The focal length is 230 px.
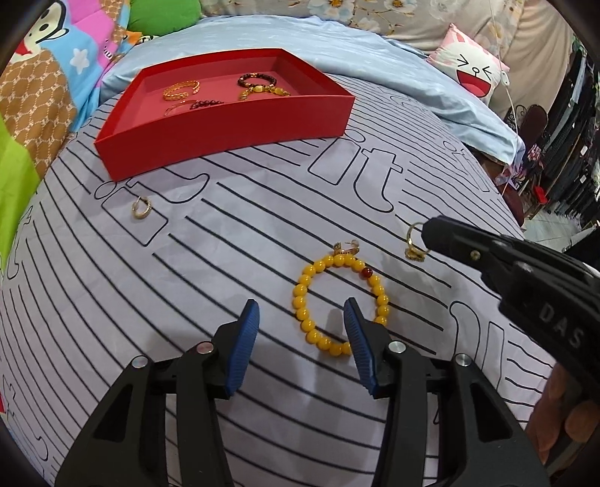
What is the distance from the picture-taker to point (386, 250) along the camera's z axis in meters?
0.162

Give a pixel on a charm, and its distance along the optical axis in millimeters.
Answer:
[411,249], 130 millimeters

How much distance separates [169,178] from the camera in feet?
0.549

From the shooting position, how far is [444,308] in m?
0.143

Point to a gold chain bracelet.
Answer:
[181, 90]

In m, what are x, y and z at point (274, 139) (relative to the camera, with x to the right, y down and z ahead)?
(-0.024, -0.098, 0.199)

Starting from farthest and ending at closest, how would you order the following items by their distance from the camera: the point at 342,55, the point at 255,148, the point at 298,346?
1. the point at 342,55
2. the point at 255,148
3. the point at 298,346

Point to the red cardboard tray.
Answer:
(225,127)

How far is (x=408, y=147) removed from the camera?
0.242m

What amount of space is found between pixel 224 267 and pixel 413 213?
0.159 meters

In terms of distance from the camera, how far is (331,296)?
5.48 inches

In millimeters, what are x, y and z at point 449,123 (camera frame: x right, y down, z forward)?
(393, -316, 451)

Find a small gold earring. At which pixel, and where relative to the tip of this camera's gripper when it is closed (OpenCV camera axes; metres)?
[347,247], offset (0.033, -0.032, 0.027)

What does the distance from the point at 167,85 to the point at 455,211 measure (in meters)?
0.444

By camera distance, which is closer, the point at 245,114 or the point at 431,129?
the point at 245,114

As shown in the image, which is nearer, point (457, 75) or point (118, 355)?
point (118, 355)

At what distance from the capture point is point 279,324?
12.6 cm

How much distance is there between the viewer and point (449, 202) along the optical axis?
0.663 feet

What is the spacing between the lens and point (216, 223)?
0.153 m

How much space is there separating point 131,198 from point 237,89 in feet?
0.722

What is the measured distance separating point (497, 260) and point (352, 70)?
1.454 feet

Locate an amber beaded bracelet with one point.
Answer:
[269, 90]
